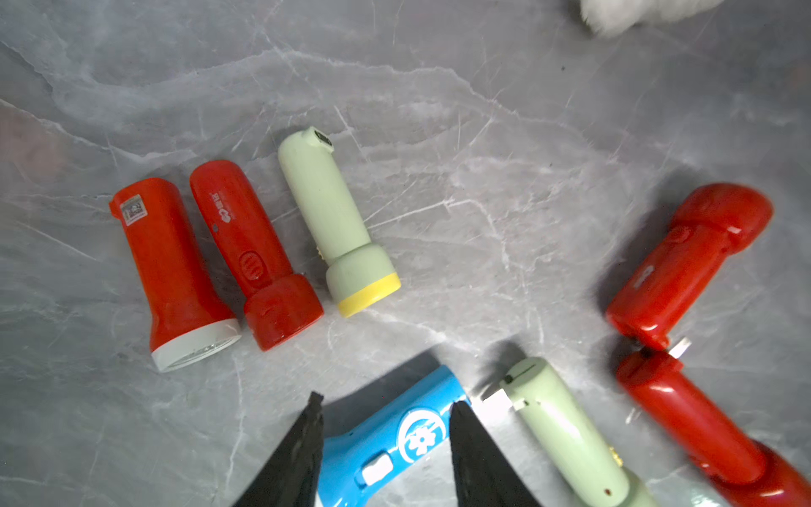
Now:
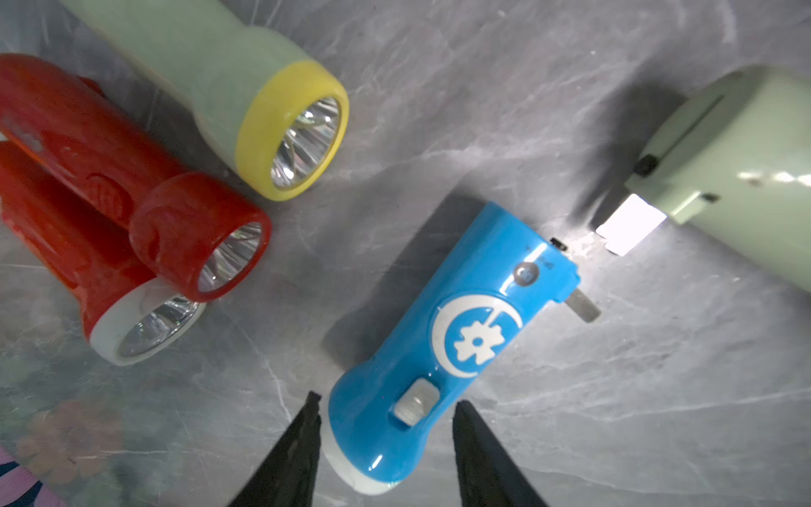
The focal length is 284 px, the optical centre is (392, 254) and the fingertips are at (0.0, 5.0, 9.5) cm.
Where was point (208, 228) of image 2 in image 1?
[300, 311]
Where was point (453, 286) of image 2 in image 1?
[419, 403]
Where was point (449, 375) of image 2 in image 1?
[400, 456]
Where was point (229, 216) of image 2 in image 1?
[312, 309]
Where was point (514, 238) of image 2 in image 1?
[455, 388]
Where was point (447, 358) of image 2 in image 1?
[403, 444]
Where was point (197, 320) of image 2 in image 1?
[209, 356]
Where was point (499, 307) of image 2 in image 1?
[438, 423]
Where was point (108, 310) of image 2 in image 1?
[189, 332]
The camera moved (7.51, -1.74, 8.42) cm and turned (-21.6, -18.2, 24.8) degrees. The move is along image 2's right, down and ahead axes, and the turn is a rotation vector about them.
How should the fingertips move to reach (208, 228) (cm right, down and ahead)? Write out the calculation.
Same point in image 1: (300, 311)
Lens distortion: small
With the camera's turn undone = (300, 311) rotated by (21.6, 18.2, -24.8) degrees = (400, 217)
Shift in x = 400 - 208 = 192 px
Pixels from centre = 400 - 392 = 8 px
Depth = (focal length · move right - pixels from centre · move ahead) / shift = (284 · 7.51 - 8 · 8.42) / 192 = (2132.84 - 67.36) / 192 = 2065.48 / 192 = 10.8 cm
Right of the camera = (x - centre x) · depth / focal length = (208 - 392) · 10.8 / 284 = -7.0 cm
Down from the camera = (y - centre y) · depth / focal length = (228 - 254) · 10.8 / 284 = -1.0 cm
Offset = (right, down, depth) - fingertips = (-7.0, -1.0, 10.8) - (0.0, 5.0, 9.5) = (-7.0, -6.0, 1.3) cm
Between the fingers? no
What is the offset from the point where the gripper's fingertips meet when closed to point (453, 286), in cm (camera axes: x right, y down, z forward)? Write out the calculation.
Same point in image 1: (419, 403)
Lens distortion: small
With the camera's turn undone = (419, 403) rotated by (21.6, 18.2, -24.8) degrees = (546, 252)
Shift in x = 546 - 453 = 93 px
Pixels from centre = 546 - 392 = 154 px
Depth = (focal length · move right - pixels from centre · move ahead) / shift = (284 · 7.51 - 154 · 8.42) / 93 = (2132.84 - 1296.68) / 93 = 836.16 / 93 = 9.0 cm
Right of the camera = (x - centre x) · depth / focal length = (453 - 392) · 9.0 / 284 = 1.9 cm
Down from the camera = (y - centre y) · depth / focal length = (286 - 254) · 9.0 / 284 = 1.0 cm
Offset = (right, down, depth) - fingertips = (1.9, 1.0, 9.0) - (0.0, 5.0, 9.5) = (1.9, -4.0, -0.5) cm
Between the fingers? no
